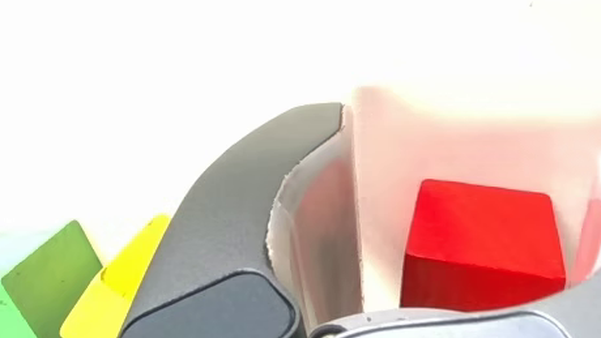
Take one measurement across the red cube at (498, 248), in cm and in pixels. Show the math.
True size ≈ 4.0 cm
Endpoints: (407, 242), (562, 253)
Size in pixels = √((562 - 407)² + (253 - 242)²) = 155 px
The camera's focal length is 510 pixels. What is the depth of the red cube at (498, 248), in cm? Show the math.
Depth = focal length · true size / size in pixels = 510 · 4.0 / 155 = 13.2 cm
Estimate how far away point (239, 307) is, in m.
0.069
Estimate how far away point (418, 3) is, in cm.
14.1
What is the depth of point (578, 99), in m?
0.143
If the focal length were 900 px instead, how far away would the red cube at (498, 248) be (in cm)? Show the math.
Depth = focal length · true size / size in pixels = 900 · 4.0 / 155 = 23.2 cm
